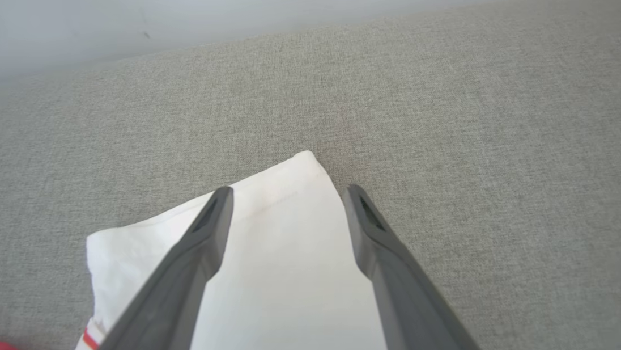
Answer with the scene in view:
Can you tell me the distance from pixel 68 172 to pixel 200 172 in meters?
0.093

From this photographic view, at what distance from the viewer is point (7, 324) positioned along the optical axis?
0.439 ft

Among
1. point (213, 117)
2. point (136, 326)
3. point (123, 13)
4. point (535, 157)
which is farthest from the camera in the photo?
point (123, 13)

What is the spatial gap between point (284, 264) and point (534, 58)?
195 mm

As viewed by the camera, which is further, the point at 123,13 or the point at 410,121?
the point at 123,13

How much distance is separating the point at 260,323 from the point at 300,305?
0.065 feet

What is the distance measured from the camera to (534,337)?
0.373 feet

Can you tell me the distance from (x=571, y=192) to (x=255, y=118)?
0.565ft

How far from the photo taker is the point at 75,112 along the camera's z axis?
0.193 metres

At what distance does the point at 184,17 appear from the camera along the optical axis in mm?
348

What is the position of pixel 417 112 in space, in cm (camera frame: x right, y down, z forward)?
(6.1, -3.6, 16.3)

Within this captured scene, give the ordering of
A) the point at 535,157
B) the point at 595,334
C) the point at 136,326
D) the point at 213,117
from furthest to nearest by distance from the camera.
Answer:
1. the point at 213,117
2. the point at 535,157
3. the point at 595,334
4. the point at 136,326

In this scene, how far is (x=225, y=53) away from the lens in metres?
0.202

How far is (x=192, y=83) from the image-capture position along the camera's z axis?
19.0cm

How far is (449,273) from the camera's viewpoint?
12.6 cm

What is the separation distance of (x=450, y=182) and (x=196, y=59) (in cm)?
18.9

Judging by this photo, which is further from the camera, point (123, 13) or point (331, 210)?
point (123, 13)

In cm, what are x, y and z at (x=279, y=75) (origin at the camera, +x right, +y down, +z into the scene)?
(-2.1, -6.6, 18.5)

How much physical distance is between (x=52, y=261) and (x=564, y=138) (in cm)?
29.2

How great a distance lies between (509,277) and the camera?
12.3cm

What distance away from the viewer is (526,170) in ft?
0.469

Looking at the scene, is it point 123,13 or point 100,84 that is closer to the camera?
point 100,84

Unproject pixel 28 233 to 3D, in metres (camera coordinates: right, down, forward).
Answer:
(-0.173, 0.036, 0.154)
